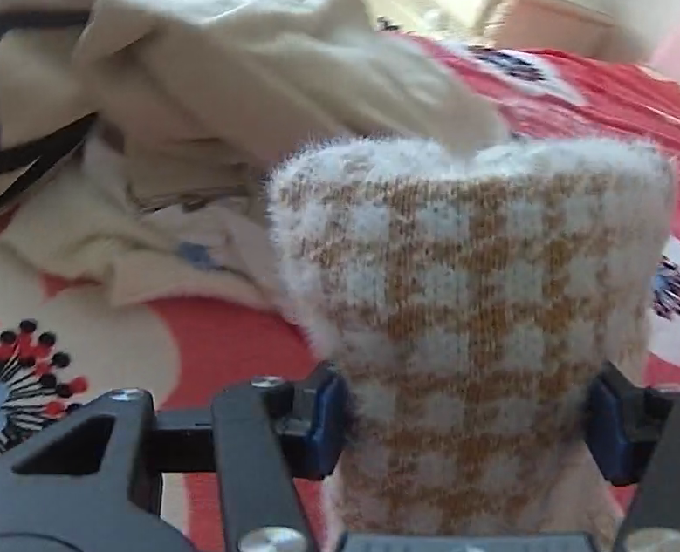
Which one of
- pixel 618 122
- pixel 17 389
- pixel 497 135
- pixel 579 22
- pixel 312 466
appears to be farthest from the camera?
pixel 579 22

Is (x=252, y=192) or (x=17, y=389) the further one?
(x=252, y=192)

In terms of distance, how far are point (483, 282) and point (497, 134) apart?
487 mm

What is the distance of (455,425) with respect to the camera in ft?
0.387

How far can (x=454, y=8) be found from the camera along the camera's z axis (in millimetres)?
1350

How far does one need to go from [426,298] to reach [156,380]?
27.5 centimetres

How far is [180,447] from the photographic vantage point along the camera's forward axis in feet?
0.317

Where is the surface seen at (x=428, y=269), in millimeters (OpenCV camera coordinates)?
(15, -1, 111)

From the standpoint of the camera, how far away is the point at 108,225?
38.4 cm

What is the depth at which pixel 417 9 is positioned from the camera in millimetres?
1448

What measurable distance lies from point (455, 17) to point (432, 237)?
1.387 metres

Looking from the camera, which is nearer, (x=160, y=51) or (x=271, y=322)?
(x=160, y=51)

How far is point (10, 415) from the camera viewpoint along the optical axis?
300 millimetres

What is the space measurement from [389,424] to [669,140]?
40.20 inches

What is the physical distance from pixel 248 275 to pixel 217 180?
6.3 centimetres

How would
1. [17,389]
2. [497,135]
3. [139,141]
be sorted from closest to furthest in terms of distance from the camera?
[17,389]
[139,141]
[497,135]

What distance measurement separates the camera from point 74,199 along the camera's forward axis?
38.6 cm

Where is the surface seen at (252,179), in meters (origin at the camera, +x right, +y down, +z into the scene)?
(-0.058, -0.062, 0.419)

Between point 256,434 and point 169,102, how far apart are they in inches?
12.52

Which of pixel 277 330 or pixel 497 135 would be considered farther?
pixel 497 135

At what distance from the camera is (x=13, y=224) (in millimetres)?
383

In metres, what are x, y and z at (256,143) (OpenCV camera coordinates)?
(-0.051, -0.077, 0.380)

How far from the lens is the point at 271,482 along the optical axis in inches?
3.06
